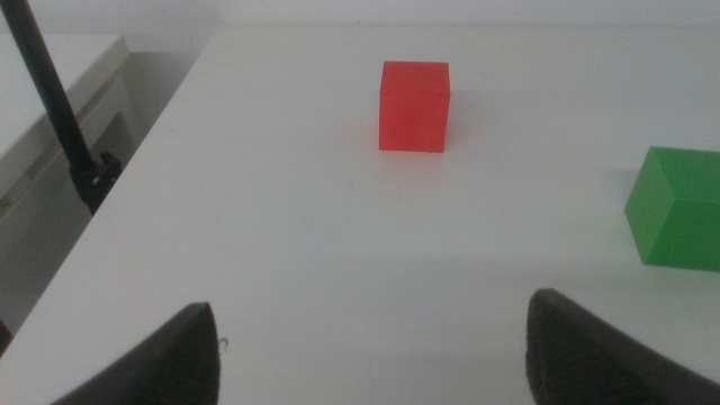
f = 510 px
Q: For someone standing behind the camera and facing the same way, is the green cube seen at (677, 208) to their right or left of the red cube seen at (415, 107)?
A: right
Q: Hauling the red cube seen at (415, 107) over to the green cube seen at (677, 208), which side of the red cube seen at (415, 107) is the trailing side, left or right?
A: left
